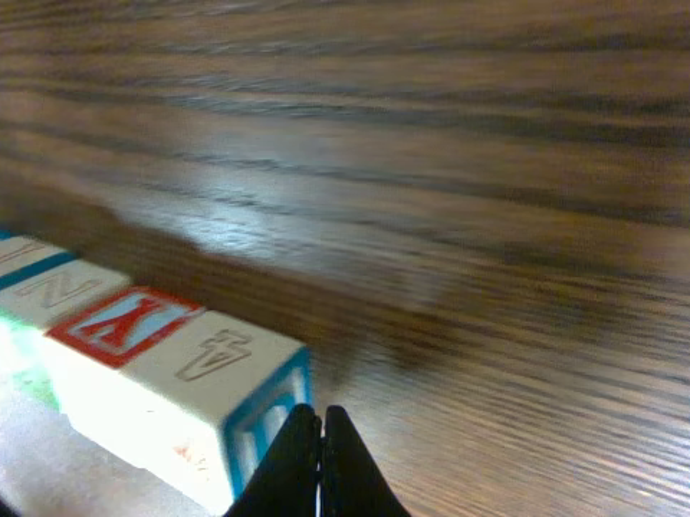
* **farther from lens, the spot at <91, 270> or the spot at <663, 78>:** the spot at <91, 270>
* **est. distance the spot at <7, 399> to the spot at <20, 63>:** 0.217 metres
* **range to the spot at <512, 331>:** 0.080 metres
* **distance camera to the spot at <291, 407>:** 0.105 metres
